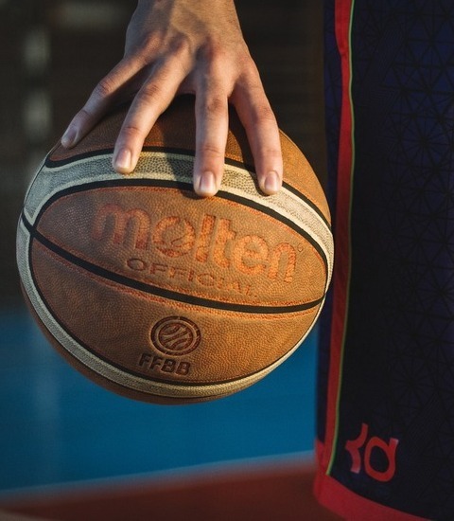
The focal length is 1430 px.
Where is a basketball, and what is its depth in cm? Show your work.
Position in the image: (173, 263)
Edges: (17, 238), (326, 286)
Size in the image = √((326 - 17)² + (286 - 238)²) = 313 px
Physical size ≈ 23.5 cm
Distance = focal length × physical size / size in the image = 1430 × 23.5 / 313 = 107.4 cm
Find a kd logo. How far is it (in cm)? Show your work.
Position in the image: (368, 452)
Edges: (350, 440), (393, 473)
Size in the image = √((393 - 350)² + (473 - 440)²) = 54 px
Physical size ≈ 4.5 cm
Distance = focal length × physical size / size in the image = 1430 × 4.5 / 54 = 119.2 cm
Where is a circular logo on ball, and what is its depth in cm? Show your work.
Position in the image: (176, 335)
Edges: (151, 334), (200, 336)
Size in the image = √((200 - 151)² + (336 - 334)²) = 49 px
Physical size ≈ 3.7 cm
Distance = focal length × physical size / size in the image = 1430 × 3.7 / 49 = 108.0 cm
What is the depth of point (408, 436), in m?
1.155
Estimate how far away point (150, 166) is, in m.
1.062
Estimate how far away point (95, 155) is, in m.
1.085
